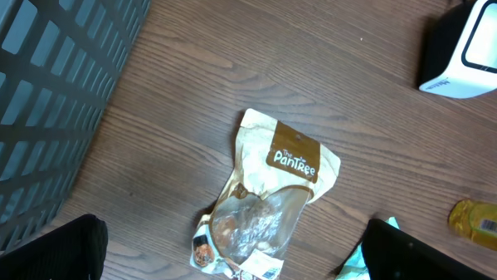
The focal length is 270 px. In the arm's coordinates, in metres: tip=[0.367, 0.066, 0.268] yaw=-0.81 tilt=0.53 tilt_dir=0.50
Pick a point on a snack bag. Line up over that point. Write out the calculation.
Snack bag: at (285, 171)
Going straight down, the gripper lands at: (201, 171)
Gap right in the image ≈ 0.101 m
Gap up in the image ≈ 0.003 m
Image right, in the arm's axes = (cos(yaw), sin(yaw)) = (cos(-0.81), sin(-0.81)) = (0.689, -0.724)
Image up, in the arm's axes = (-sin(yaw), cos(yaw)) = (0.724, 0.689)
Move = gap right * image right + gap up * image up = 0.101 * (0.689, -0.724) + 0.003 * (0.724, 0.689) = (0.072, -0.071) m
Target = tip + move = (0.367, 0.066) + (0.072, -0.071) = (0.439, -0.005) m
Length of the move = sqrt(0.072^2 + (-0.071)^2) = 0.101 m
Lined up before moving (within 0.02 m)? 0.101 >= 0.02, so no
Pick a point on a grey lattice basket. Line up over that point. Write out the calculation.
Grey lattice basket: at (51, 35)
Going straight down, the gripper lands at: (201, 171)
Gap right in the image ≈ -0.100 m
Gap up in the image ≈ 0.097 m
Image right, in the arm's axes = (cos(yaw), sin(yaw)) = (cos(-0.81), sin(-0.81)) = (0.689, -0.724)
Image up, in the arm's axes = (-sin(yaw), cos(yaw)) = (0.724, 0.689)
Move = gap right * image right + gap up * image up = -0.100 * (0.689, -0.724) + 0.097 * (0.724, 0.689) = (0.001, 0.139) m
Target = tip + move = (0.367, 0.066) + (0.001, 0.139) = (0.368, 0.205) m
Length of the move = sqrt(0.001^2 + 0.139^2) = 0.139 m
Lined up before moving (within 0.02 m)? 0.139 >= 0.02, so no
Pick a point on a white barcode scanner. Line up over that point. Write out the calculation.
White barcode scanner: at (459, 69)
Going straight down, the gripper lands at: (201, 171)
Gap right in the image ≈ 0.335 m
Gap up in the image ≈ 0.138 m
Image right, in the arm's axes = (cos(yaw), sin(yaw)) = (cos(-0.81), sin(-0.81)) = (0.689, -0.724)
Image up, in the arm's axes = (-sin(yaw), cos(yaw)) = (0.724, 0.689)
Move = gap right * image right + gap up * image up = 0.335 * (0.689, -0.724) + 0.138 * (0.724, 0.689) = (0.331, -0.147) m
Target = tip + move = (0.367, 0.066) + (0.331, -0.147) = (0.698, -0.081) m
Length of the move = sqrt(0.331^2 + (-0.147)^2) = 0.362 m
Lined up before moving (within 0.02 m)? 0.362 >= 0.02, so no
